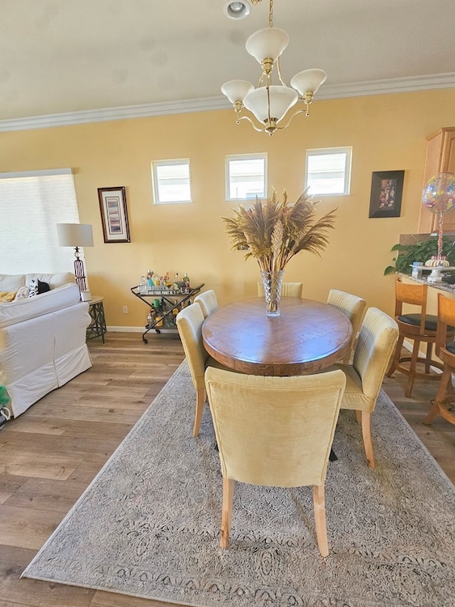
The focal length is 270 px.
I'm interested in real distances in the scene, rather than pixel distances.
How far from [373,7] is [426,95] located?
1466mm

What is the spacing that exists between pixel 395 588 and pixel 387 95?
4.20 m

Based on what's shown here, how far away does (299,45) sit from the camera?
2465 millimetres

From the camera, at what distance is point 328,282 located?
11.8ft

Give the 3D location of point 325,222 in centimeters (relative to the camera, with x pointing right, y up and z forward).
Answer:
(62, 51, 170)

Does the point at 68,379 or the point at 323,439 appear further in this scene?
the point at 68,379

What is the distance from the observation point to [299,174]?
3409 millimetres

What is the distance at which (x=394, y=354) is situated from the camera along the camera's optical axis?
2.63 metres

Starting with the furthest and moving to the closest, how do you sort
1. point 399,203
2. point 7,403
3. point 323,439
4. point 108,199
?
point 108,199, point 399,203, point 7,403, point 323,439

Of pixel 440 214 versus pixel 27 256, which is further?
pixel 27 256

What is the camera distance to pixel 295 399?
0.90 meters

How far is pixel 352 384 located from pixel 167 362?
7.12 feet

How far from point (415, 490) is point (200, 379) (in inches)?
54.1

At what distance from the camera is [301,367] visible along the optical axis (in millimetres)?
1187

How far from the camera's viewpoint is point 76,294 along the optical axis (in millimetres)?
2981

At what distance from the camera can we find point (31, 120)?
391 centimetres

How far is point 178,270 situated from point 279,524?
10.5ft

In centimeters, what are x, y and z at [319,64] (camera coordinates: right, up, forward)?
(94, 241, 274)

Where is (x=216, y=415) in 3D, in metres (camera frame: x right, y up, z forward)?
(-0.04, -0.43, 1.03)

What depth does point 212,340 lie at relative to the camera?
1.52 m

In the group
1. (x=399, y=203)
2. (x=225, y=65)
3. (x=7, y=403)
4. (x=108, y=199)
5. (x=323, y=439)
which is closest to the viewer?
(x=323, y=439)

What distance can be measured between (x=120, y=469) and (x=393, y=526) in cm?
152

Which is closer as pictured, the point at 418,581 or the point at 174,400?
the point at 418,581
